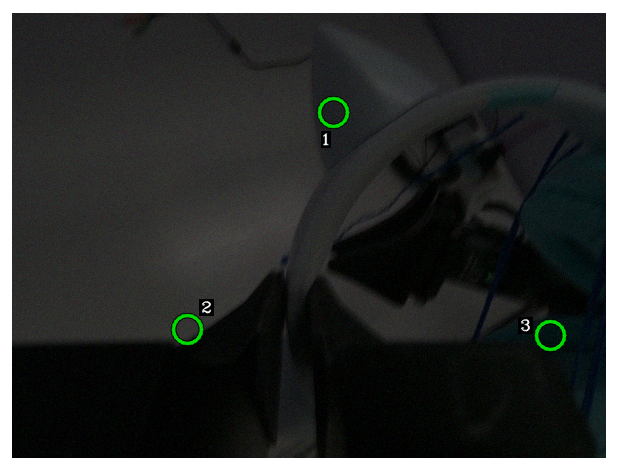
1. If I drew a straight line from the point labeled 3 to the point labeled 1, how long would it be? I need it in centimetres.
15.5 centimetres
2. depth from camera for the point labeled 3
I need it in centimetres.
18.1 centimetres
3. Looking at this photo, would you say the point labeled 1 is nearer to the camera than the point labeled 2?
yes
